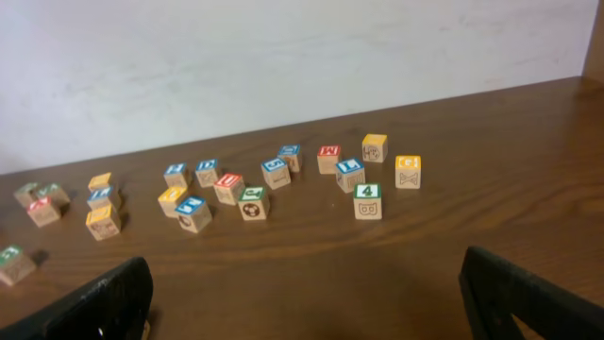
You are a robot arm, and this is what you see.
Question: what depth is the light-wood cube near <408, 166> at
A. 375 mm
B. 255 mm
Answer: A

